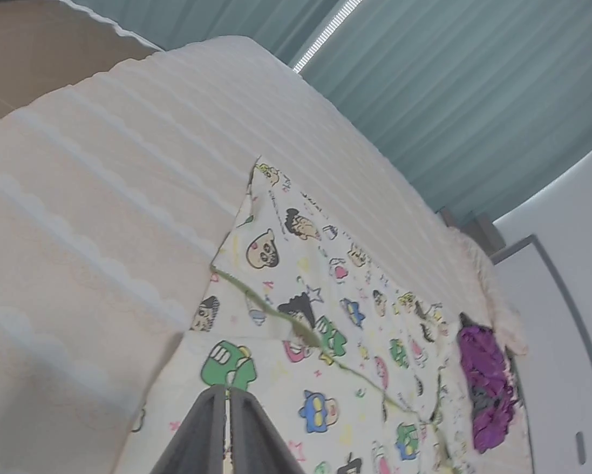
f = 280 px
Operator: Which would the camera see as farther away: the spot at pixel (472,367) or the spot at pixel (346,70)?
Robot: The spot at pixel (346,70)
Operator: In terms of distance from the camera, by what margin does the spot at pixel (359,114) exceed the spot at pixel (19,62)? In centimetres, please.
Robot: About 92.4 centimetres
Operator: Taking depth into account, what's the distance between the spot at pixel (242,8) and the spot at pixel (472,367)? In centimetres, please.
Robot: About 178.5 centimetres
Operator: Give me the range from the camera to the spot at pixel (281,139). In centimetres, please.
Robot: About 56.4 centimetres
